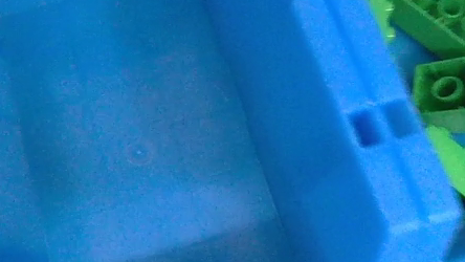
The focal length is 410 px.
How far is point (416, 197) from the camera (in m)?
0.114
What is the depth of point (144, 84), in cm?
24.2
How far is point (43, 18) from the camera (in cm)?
25.3
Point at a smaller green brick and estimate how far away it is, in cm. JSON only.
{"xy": [454, 89], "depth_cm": 21.9}
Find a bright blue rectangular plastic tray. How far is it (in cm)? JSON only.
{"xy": [100, 107], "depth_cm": 24.0}
